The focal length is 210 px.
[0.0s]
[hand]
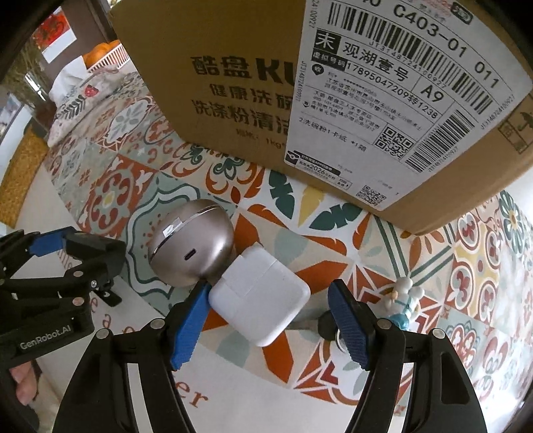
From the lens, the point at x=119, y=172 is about 179 mm away.
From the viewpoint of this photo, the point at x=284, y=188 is 154 mm away.
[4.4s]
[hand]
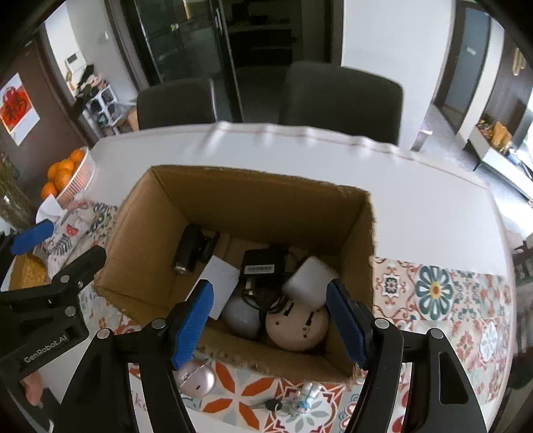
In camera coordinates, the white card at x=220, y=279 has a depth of 261 mm.
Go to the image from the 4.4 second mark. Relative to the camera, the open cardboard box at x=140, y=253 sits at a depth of 208 mm.
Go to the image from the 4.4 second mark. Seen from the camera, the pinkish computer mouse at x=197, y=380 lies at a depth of 197 mm.
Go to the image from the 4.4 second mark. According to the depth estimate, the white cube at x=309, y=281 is 210 mm from the camera.
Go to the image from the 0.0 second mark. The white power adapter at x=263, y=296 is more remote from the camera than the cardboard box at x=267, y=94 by 20 mm.
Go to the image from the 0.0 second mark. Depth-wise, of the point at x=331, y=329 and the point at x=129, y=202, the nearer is the point at x=331, y=329.
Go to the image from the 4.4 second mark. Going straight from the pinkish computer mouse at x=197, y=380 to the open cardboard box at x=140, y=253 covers 174 mm.
